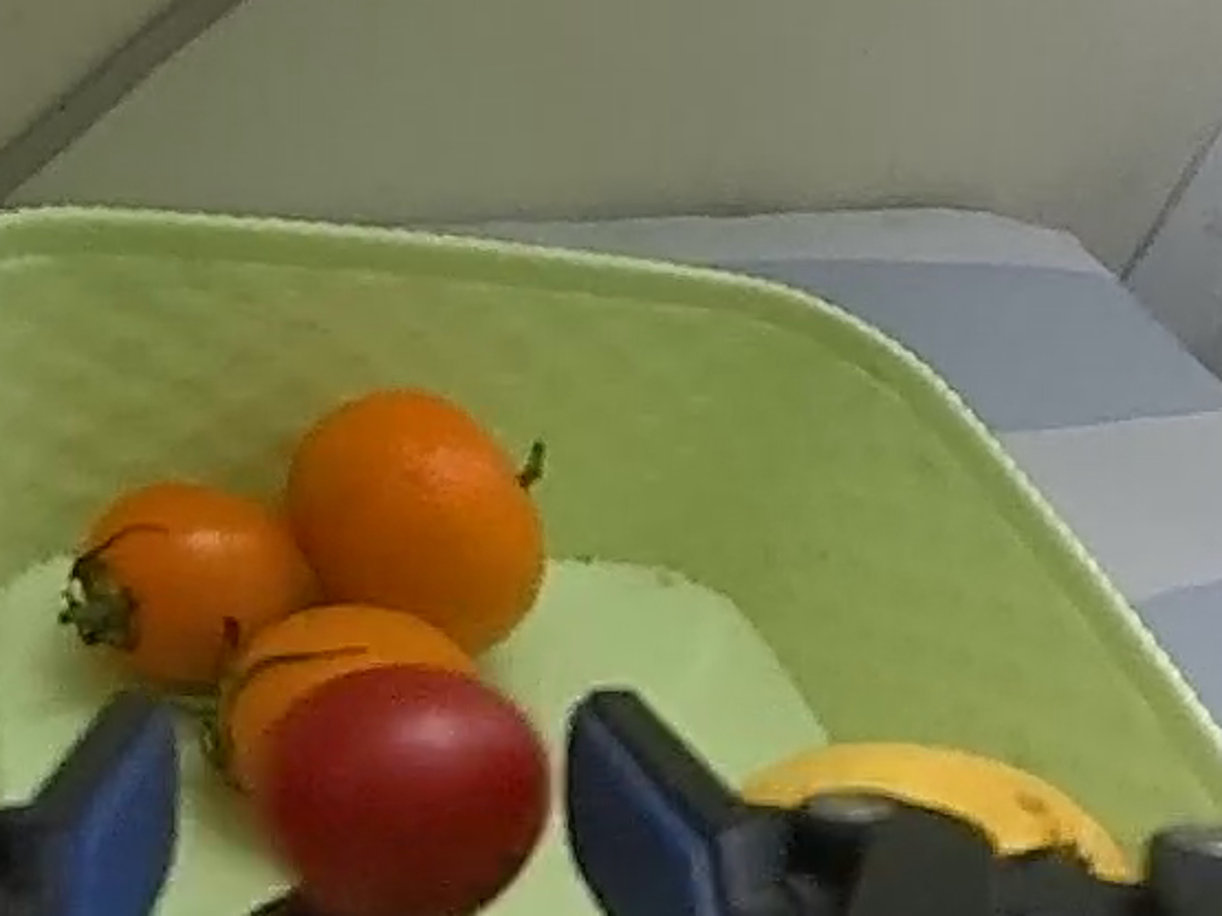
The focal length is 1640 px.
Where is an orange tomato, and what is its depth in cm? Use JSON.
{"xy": [179, 571], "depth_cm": 21.5}
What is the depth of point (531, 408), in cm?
26.9
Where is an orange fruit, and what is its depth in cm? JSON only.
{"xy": [412, 511], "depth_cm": 22.3}
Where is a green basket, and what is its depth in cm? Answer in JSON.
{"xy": [791, 542], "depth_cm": 28.1}
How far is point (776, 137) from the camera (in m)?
0.421
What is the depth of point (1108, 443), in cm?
38.8
